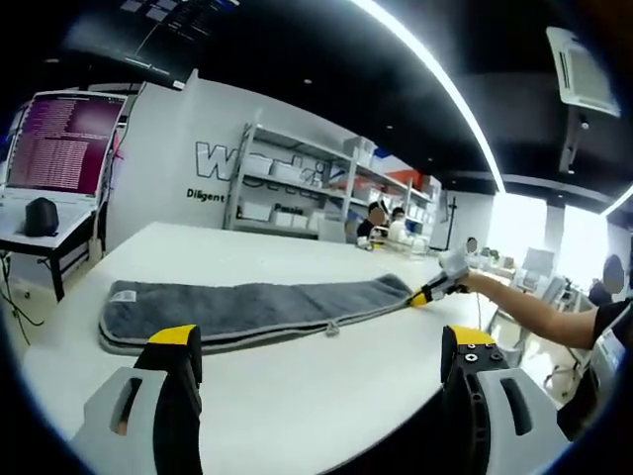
The distance from the camera to point <372, 379> comes out to 215 millimetres.
Point <324, 324> lies at roughly 334 millimetres from the camera.
The distance from the camera to point <389, 247> exceeds that to point <375, 349> by 1280 millimetres.
By my estimate, point <284, 346> is 261 millimetres from the camera.
From the lens, point <412, 312> is about 463 millimetres away.
The real-world distance between point <242, 305> and point <389, 247> is approximately 1407 millimetres.
Point <242, 305> is at a depth of 328 millimetres.
